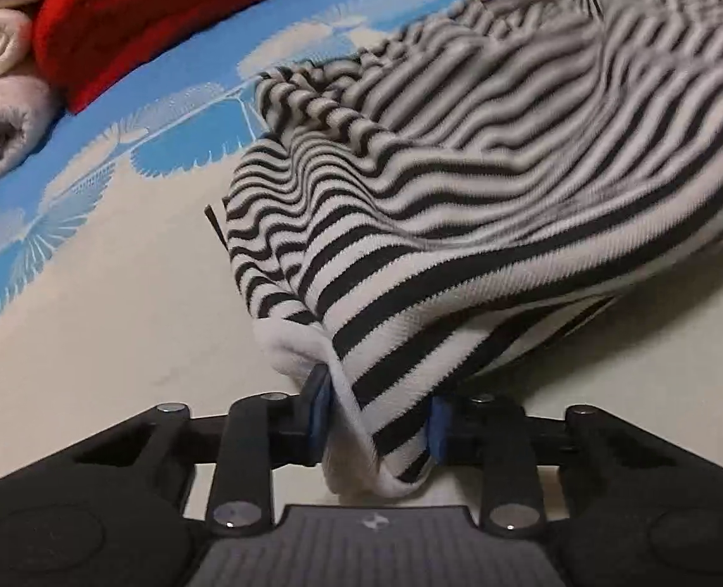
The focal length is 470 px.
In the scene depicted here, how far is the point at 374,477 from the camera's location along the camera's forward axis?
14.1cm

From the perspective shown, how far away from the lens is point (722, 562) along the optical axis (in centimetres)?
4.0

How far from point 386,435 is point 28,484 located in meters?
0.10

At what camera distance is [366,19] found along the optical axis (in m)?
0.51

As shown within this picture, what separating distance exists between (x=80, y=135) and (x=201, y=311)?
56.2 centimetres

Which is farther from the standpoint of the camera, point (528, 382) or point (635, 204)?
point (528, 382)

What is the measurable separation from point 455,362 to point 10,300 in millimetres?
432

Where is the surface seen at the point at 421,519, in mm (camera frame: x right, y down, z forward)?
(8, 33, 63)

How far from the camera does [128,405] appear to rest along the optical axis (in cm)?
23.3

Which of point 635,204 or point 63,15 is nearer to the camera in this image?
point 635,204

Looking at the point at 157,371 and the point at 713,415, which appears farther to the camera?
the point at 157,371

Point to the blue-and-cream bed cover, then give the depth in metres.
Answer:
(44,346), 0.297 metres

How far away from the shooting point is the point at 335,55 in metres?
0.45

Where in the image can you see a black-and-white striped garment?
[519,169]

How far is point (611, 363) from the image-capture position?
0.16m

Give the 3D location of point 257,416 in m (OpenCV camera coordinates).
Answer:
(-0.023, 0.027, 0.099)

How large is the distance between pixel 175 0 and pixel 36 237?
1.797ft

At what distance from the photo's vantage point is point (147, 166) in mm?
423

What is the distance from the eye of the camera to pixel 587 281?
0.426 ft
